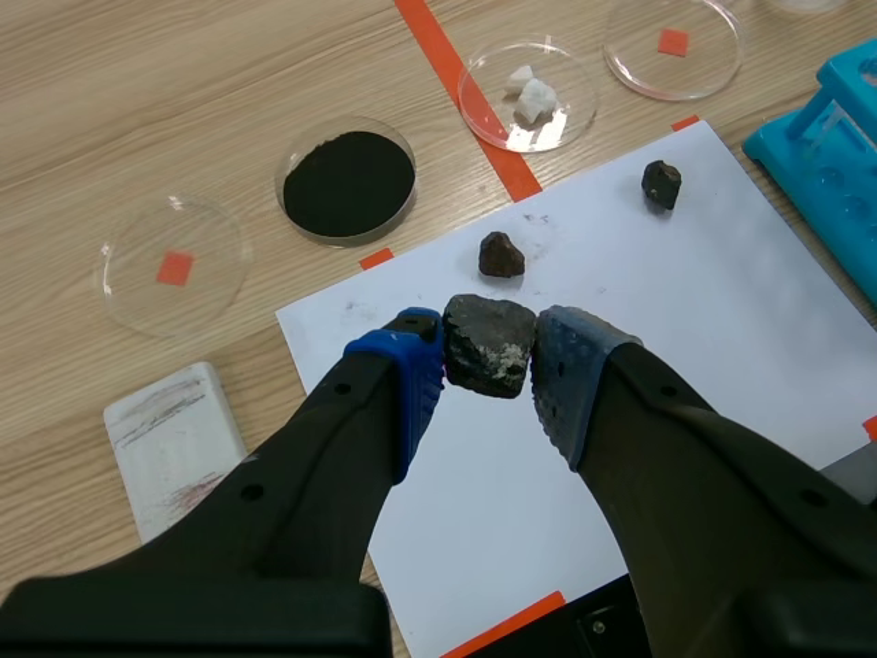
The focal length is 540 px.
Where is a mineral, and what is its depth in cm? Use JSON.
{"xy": [487, 343], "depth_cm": 13.6}
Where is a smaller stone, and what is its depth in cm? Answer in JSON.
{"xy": [500, 255], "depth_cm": 30.4}
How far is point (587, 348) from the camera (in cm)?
11.6
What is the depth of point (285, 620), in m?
0.048
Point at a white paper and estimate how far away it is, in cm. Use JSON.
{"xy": [685, 357], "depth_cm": 29.8}
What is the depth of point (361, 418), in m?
0.097
